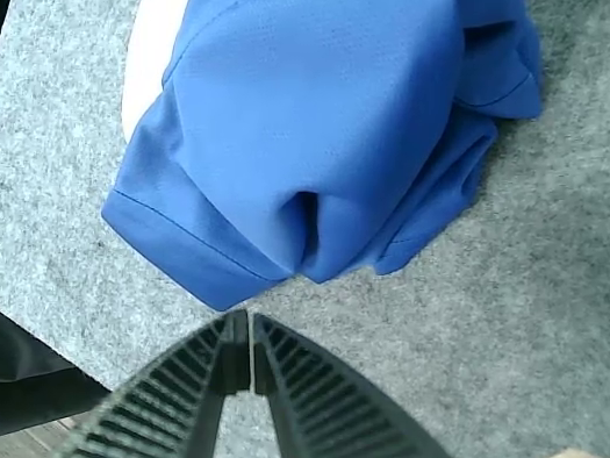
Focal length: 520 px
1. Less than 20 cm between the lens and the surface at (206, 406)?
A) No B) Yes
B) Yes
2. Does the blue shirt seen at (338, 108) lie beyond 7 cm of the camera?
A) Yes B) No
A) Yes
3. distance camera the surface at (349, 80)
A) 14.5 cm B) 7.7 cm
A) 14.5 cm
